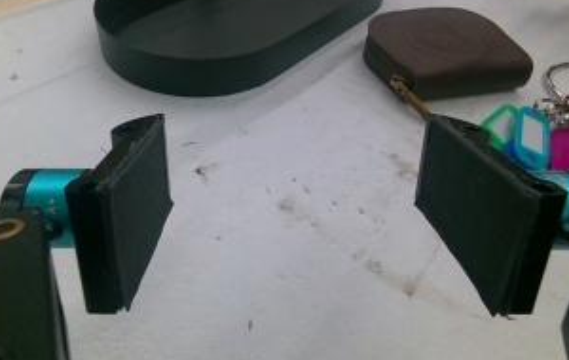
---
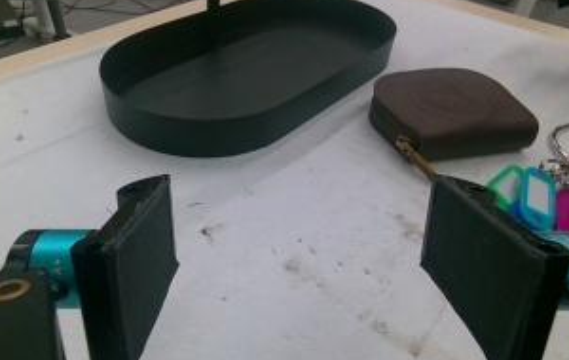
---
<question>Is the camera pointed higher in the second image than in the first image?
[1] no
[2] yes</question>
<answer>[2] yes</answer>
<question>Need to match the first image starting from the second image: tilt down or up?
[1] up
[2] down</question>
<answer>[2] down</answer>
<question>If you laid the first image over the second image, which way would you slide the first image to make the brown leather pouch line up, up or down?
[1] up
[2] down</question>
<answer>[2] down</answer>
